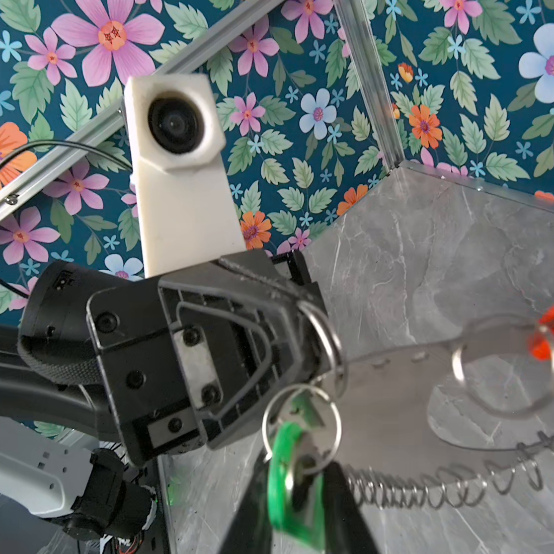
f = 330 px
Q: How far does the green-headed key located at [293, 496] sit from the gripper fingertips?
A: 0.7 inches
